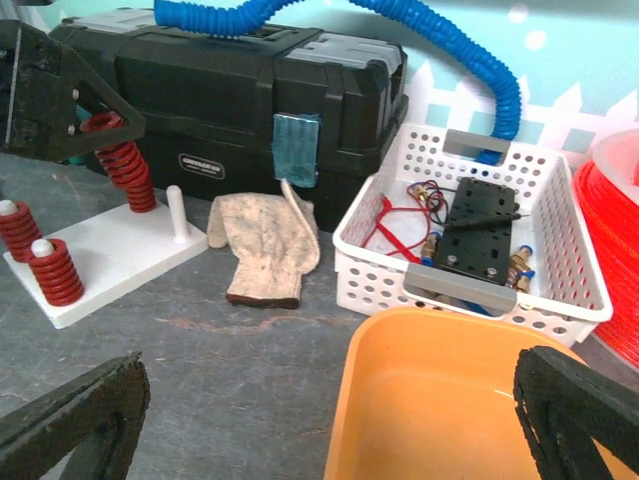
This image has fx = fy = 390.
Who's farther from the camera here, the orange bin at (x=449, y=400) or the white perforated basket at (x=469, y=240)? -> The white perforated basket sits farther back.
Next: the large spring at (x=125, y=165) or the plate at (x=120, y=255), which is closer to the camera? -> The large spring is closer.
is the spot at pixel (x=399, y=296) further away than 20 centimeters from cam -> yes
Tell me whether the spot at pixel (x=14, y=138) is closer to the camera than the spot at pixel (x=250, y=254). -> yes
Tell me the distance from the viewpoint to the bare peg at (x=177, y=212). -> Roughly 38 centimeters.
